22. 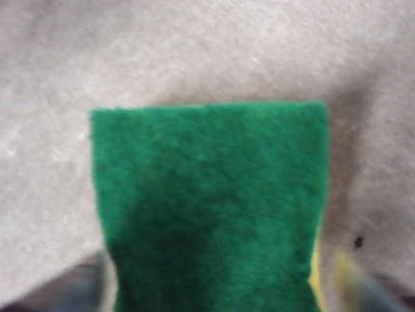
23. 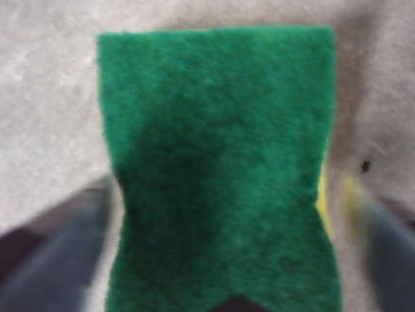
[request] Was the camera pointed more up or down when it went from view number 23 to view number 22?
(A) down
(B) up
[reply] B
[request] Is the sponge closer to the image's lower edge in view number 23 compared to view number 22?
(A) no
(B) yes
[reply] A
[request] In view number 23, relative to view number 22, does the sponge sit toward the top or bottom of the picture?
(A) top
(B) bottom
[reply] A
